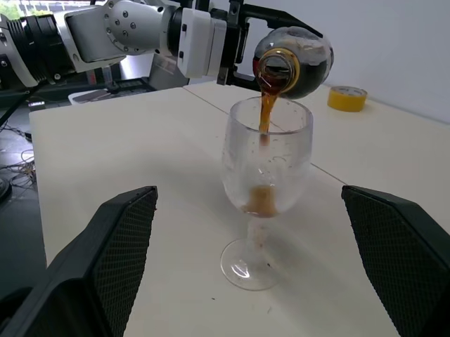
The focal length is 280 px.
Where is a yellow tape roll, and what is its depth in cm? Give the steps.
Location: (344, 98)
Opposite edges: (329, 96), (364, 101)
Apparent size = sqrt((364 - 329)**2 + (101 - 96)**2) = 35 px
True size ~ 8.1 cm
Distance = focal length * true size / apparent size = 280 * 8.1 / 35 = 64.8 cm
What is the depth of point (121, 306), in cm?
6.9
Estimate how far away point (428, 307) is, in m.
0.06
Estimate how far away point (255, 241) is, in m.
0.28
